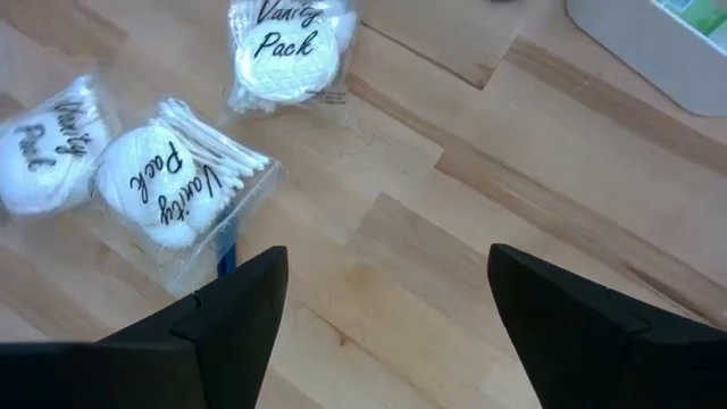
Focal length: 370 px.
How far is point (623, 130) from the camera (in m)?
0.225
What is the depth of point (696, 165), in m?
0.219
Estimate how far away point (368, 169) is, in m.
0.240
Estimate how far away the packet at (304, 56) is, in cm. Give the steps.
True size ≈ 7.5 cm
Endpoints: (232, 56), (350, 56)
Apparent size = 350 - 232 = 118 px
Distance from the camera = focal length × true size / apparent size = 370 × 7.5 / 118 = 23.5 cm
